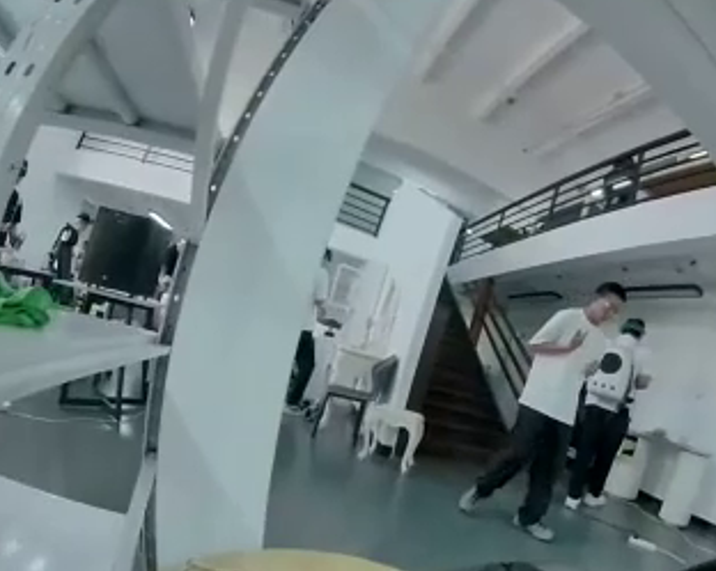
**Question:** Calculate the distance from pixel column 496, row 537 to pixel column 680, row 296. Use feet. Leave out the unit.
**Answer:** 10.2

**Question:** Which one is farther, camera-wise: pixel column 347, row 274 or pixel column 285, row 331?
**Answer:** pixel column 347, row 274

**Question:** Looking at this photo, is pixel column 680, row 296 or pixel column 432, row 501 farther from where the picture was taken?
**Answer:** pixel column 680, row 296

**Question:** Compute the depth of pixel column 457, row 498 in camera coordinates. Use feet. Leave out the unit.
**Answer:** 6.2

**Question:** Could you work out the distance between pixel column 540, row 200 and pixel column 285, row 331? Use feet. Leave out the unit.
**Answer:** 16.7

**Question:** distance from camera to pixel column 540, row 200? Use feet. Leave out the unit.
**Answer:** 15.6

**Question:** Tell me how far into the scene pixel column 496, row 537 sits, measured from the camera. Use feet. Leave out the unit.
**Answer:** 4.7

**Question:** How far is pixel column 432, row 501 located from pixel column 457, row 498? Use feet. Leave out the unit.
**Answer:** 0.7

